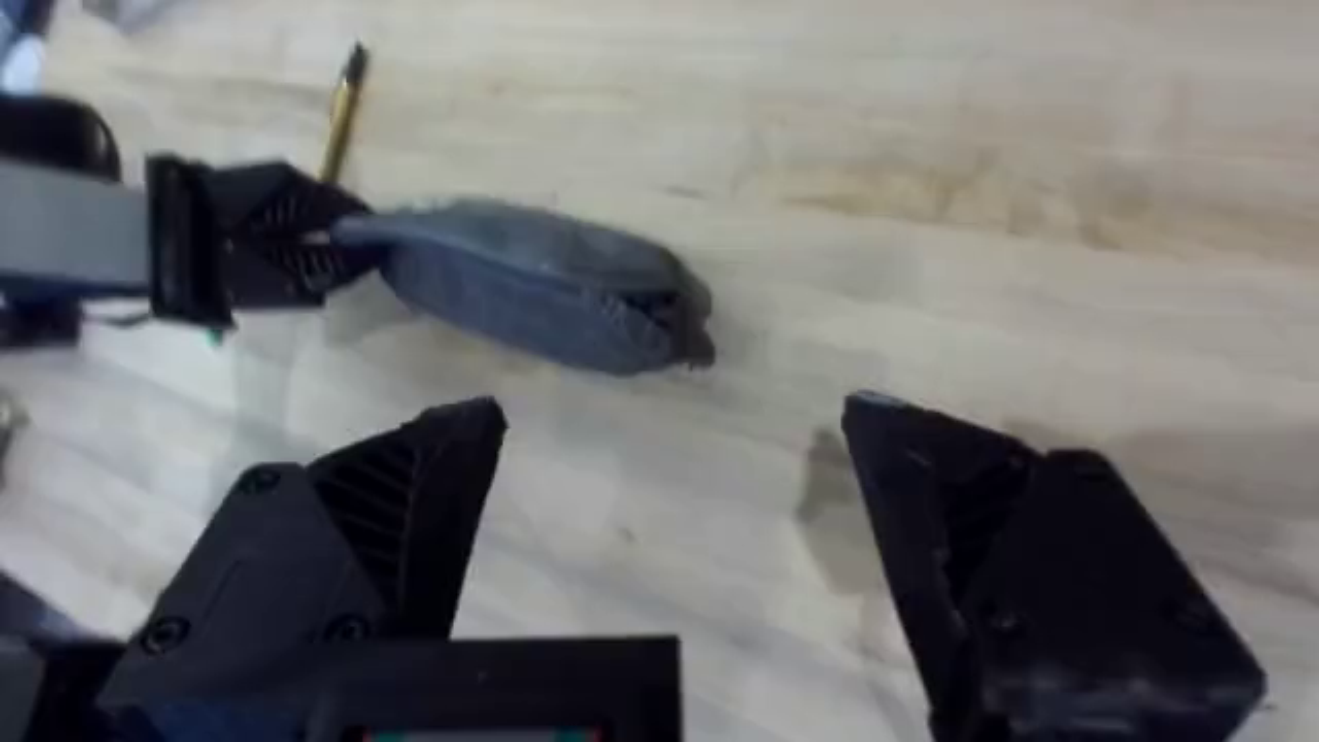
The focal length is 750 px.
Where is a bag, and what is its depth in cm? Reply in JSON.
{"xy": [540, 279], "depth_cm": 39.0}
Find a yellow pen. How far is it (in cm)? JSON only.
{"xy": [347, 114], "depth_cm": 59.0}
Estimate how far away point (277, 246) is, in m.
0.450
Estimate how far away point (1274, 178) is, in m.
0.336
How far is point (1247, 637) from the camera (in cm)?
31.9
